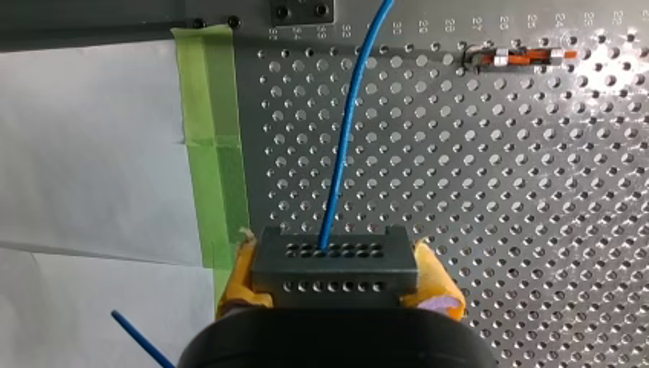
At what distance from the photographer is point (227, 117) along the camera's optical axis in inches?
15.76

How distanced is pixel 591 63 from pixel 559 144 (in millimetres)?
64

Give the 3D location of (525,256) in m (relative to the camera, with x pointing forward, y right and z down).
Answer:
(0.398, 0.171, 0.051)

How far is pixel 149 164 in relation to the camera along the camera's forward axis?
0.424 m

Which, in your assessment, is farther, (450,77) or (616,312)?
(616,312)

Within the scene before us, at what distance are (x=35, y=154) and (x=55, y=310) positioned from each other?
0.170 m

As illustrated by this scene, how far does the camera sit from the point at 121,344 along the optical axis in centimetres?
49.4

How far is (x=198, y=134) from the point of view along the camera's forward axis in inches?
16.07

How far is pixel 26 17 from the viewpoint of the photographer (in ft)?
1.341

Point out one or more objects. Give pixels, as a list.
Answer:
- connector [334,266]
- blue cable [345,138]

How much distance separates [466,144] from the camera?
378 millimetres

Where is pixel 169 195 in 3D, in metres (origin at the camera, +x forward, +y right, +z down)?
(0.429, -0.146, -0.001)

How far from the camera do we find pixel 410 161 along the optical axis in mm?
388

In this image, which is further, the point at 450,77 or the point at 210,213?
the point at 210,213

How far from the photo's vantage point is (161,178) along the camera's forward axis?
1.397 feet

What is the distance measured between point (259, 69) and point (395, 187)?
15.2cm

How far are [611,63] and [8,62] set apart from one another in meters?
0.507

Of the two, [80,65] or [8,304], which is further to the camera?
[8,304]
